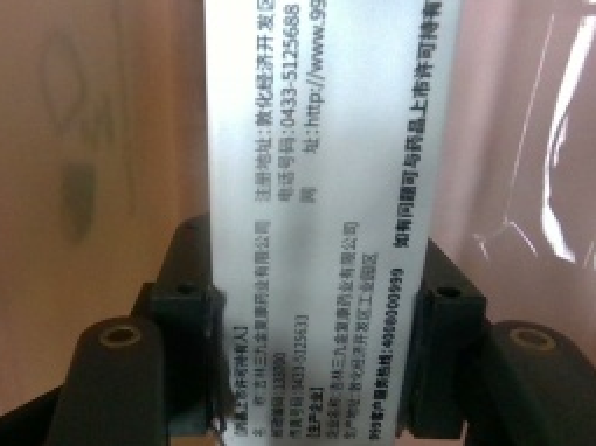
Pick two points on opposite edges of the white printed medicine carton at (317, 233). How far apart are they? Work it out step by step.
Physical size ≈ 2.9 cm
Edges: (211, 233), (426, 233)
Apparent size = 426 - 211 = 215 px
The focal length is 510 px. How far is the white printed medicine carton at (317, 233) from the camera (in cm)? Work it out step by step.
Depth = focal length × physical size / apparent size = 510 × 2.9 / 215 = 6.9 cm
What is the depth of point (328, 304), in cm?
7.4
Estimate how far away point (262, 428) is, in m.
0.082
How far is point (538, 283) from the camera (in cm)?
16.5
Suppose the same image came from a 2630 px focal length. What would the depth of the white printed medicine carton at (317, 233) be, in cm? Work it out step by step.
Depth = focal length × physical size / apparent size = 2630 × 2.9 / 215 = 35.5 cm
